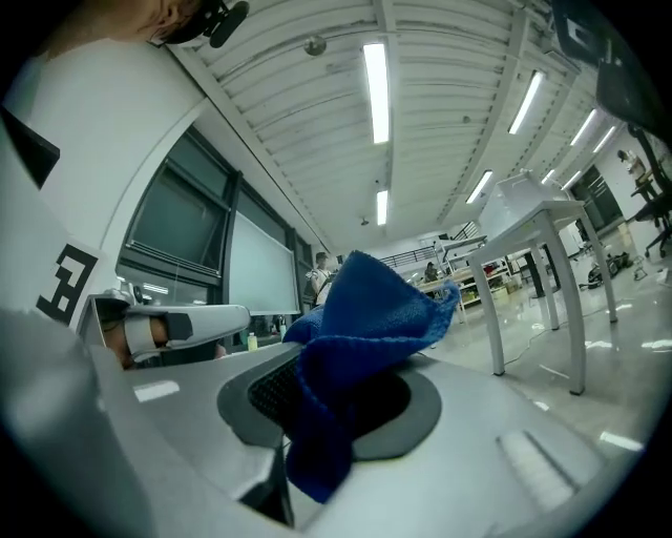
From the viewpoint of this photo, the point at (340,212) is 339cm away.
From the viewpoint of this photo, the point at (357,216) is 365cm away.
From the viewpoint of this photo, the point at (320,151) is 198cm away.
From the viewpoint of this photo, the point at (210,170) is 141cm away.
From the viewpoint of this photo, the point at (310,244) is 404cm away.
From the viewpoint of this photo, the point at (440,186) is 289cm away.
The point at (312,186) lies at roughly 258cm from the camera.
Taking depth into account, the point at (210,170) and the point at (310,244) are 282cm apart.
